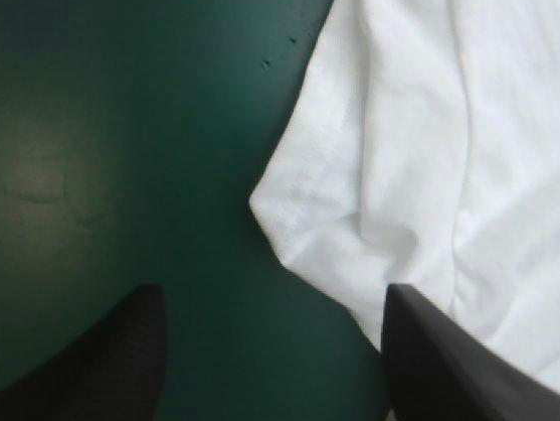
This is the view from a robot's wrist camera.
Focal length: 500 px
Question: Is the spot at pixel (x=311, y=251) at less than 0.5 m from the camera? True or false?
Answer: True

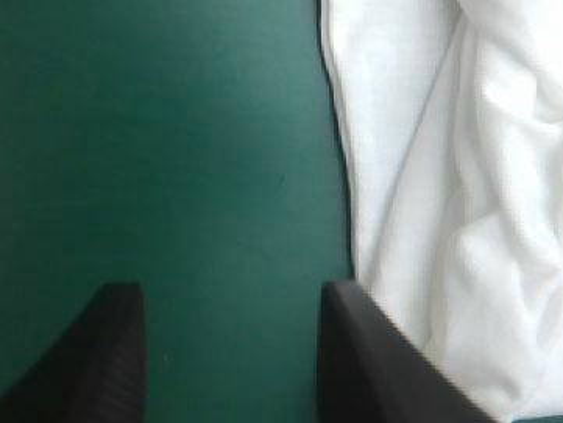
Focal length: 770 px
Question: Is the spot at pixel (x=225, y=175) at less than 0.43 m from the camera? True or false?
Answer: True

